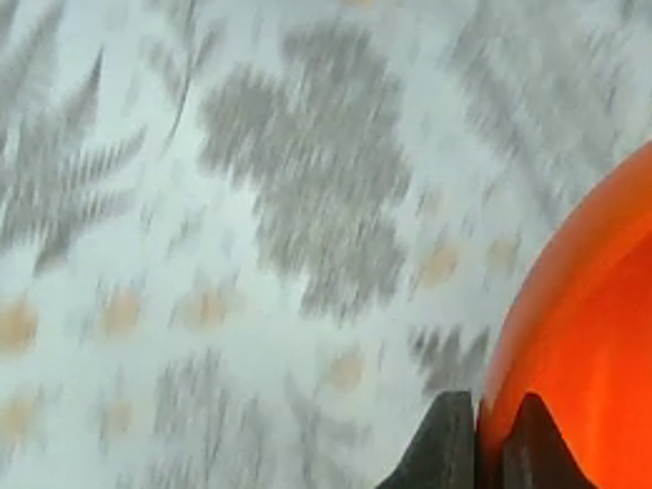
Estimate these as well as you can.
- the spot at pixel [369, 289] distance to camera: 41.4cm.
- the spot at pixel [517, 344] depth: 12.4cm.
- the spot at pixel [171, 334] depth estimate: 41.7cm.
- camera range to the spot at pixel [487, 68]: 43.5cm.
